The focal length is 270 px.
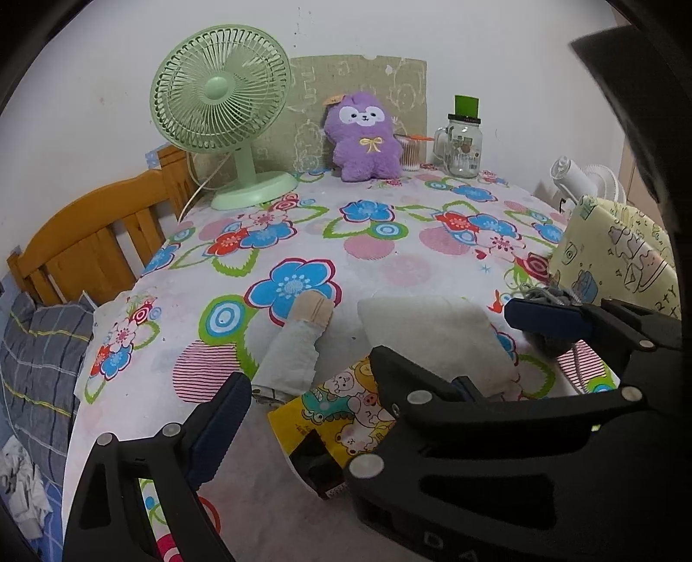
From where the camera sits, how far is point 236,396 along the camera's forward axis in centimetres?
9.5

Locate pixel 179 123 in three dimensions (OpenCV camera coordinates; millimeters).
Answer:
(-244, -258, 260)

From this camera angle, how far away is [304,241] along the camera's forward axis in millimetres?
297

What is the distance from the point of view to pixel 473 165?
46.7 centimetres

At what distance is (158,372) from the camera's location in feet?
0.540

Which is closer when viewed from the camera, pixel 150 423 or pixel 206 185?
pixel 150 423

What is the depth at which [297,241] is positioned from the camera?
298 millimetres

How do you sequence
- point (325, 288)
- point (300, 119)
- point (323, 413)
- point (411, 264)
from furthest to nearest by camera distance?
point (300, 119)
point (411, 264)
point (325, 288)
point (323, 413)

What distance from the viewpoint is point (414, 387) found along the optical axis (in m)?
0.081

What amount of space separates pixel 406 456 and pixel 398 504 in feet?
0.048

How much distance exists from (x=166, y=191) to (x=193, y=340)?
1.601 ft

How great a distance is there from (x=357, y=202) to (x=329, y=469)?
35.7 centimetres

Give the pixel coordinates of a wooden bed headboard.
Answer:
[90, 241]

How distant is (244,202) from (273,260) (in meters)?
0.209

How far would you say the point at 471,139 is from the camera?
0.433 m

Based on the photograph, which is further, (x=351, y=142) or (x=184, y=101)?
(x=351, y=142)

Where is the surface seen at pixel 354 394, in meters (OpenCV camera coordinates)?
(0.003, 0.044, 0.124)

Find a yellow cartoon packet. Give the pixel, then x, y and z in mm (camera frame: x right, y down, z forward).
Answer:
(346,415), at (-1, 53, 117)

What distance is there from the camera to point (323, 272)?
24.7cm
